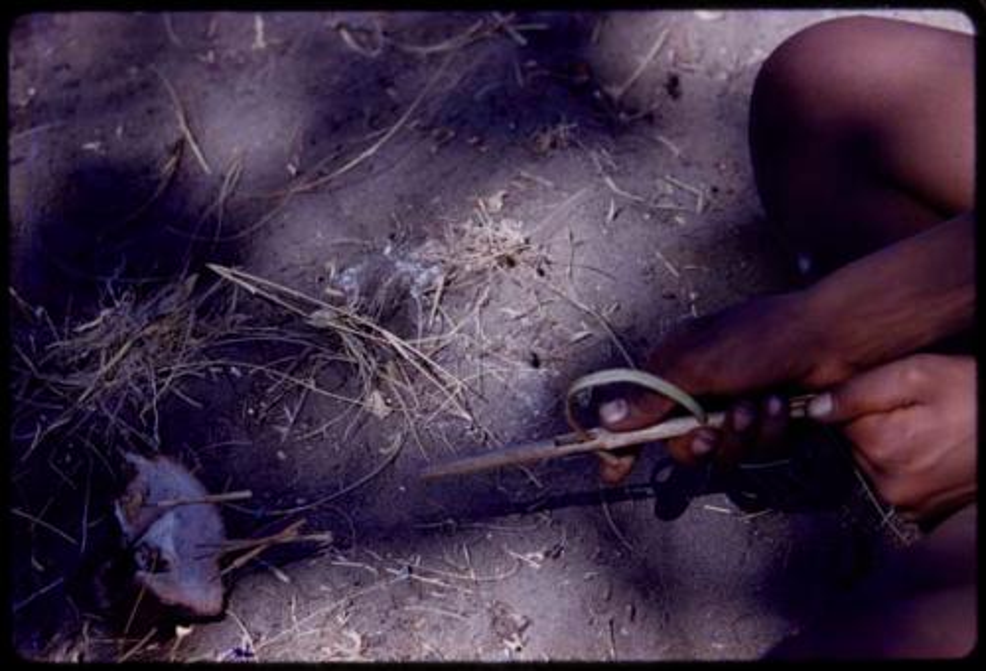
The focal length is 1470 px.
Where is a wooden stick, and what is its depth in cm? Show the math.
Position in the image: (582, 445)
Opposite edges: (421, 476), (803, 405)
Size in pixels = √((803 - 421)² + (476 - 405)²) = 389 px
Real size ≈ 21.0 cm
Distance from the camera = focal length × real size / size in pixels = 1470 × 21.0 / 389 = 79.4 cm
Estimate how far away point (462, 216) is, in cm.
98.4
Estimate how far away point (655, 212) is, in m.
0.98
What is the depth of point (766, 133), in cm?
90.2
